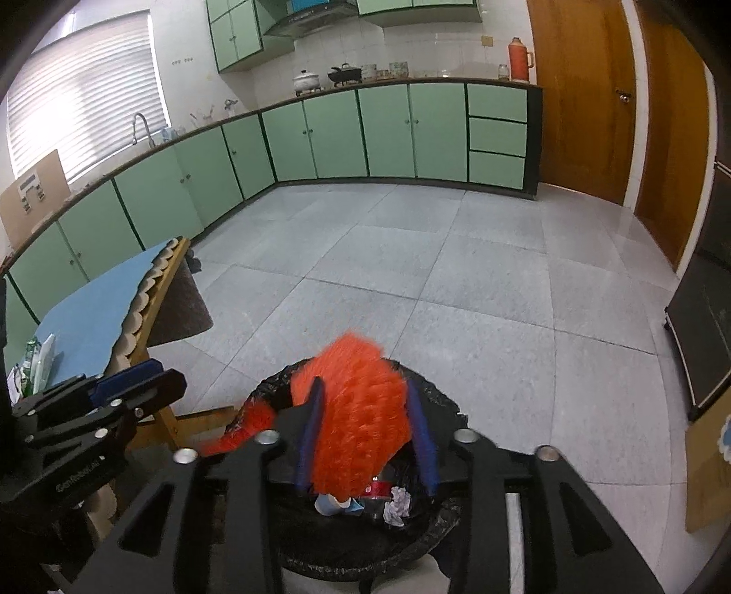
I want to know how far the red wrapper seen at (377, 488) is from the camera.
Answer:
0.43 m
Can you tell how far the light blue paper scrap seen at (331, 505) is from the camera?
Answer:
0.41 m
the depth at the crumpled white paper ball seen at (396, 503)?
Answer:
0.39 m
How far is the spot at (577, 203) from me, looking through this camera?
Answer:
1.46 m
Measured from the camera, is the spot at (308, 224) farther than the spot at (472, 280)?
Answer:
yes
How far does the spot at (249, 265) sit from the crumpled white paper ball seen at (396, 503)?
Answer:
1.24 m
